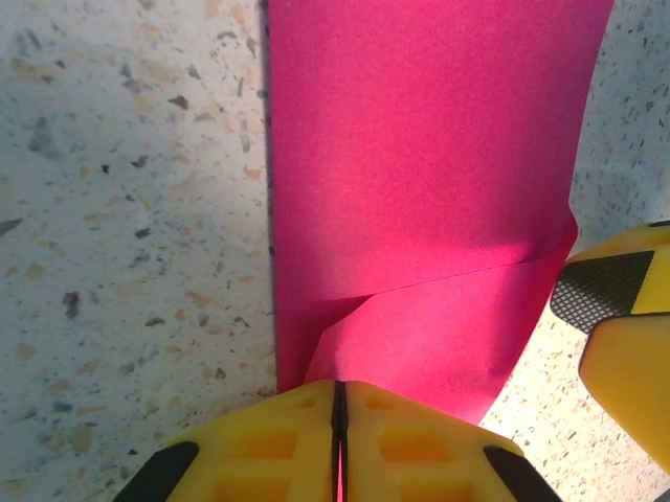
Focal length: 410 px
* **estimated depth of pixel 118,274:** 6.5 cm
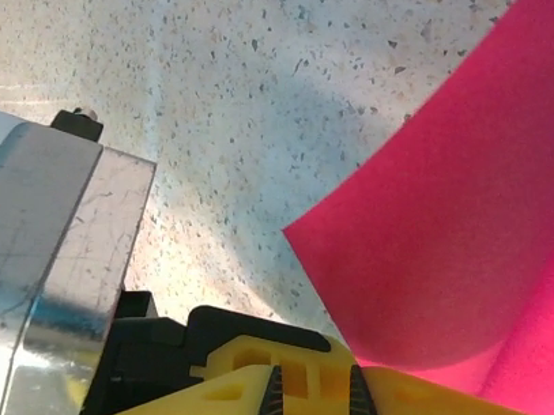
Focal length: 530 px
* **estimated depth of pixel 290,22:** 17.8 cm
